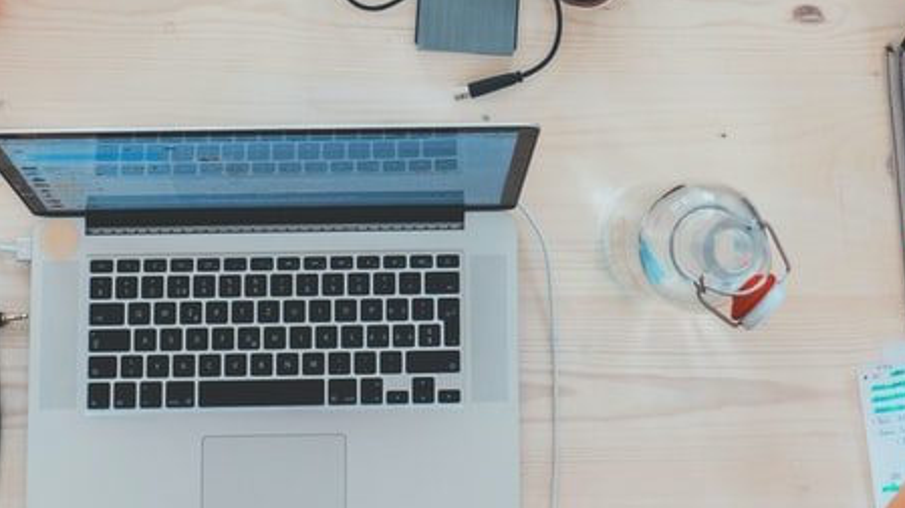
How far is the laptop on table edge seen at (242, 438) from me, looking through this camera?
1.069 m
